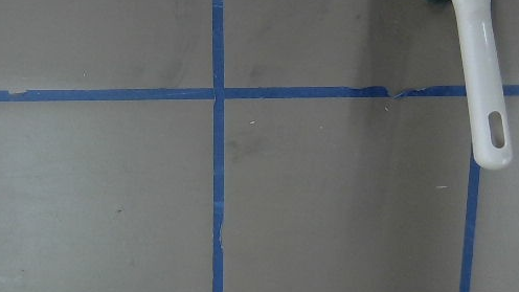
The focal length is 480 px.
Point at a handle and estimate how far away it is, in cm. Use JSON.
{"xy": [490, 133], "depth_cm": 36.3}
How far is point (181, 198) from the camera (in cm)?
45.5
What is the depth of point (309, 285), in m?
0.47
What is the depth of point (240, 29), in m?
0.43
